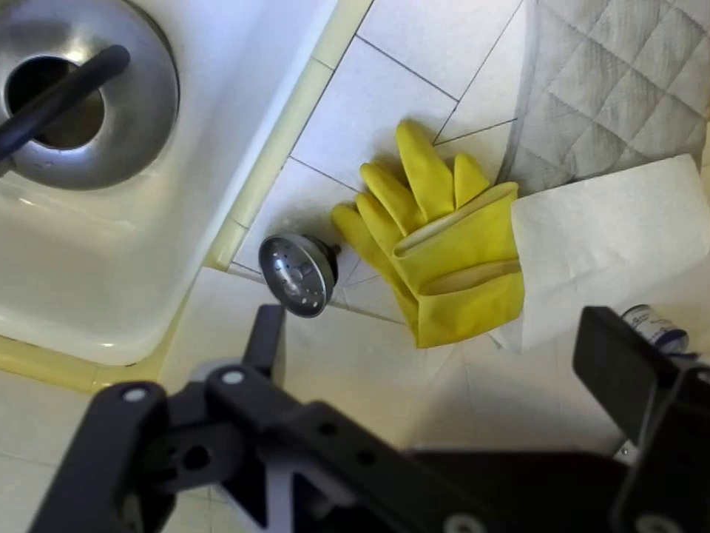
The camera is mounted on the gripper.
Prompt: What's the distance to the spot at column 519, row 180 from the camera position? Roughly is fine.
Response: 49 cm

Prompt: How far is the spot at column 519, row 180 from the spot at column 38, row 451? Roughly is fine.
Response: 47 cm

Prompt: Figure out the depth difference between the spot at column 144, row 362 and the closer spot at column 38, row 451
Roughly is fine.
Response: 9 cm

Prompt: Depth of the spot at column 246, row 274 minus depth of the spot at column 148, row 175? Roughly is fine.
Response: -9 cm

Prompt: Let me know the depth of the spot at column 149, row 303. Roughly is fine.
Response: 53 cm

